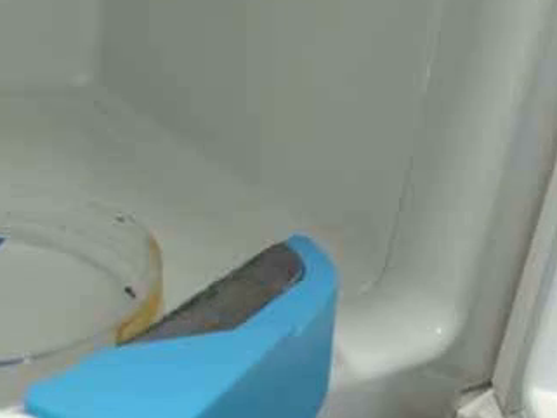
pixel <85, 59> distance from lens: 404 millimetres
pixel <77, 110> depth from viewpoint: 370 millimetres
real distance pixel <84, 134> to pixel <233, 7>: 95 millimetres
camera-to-pixel <422, 203> distance: 224 millimetres
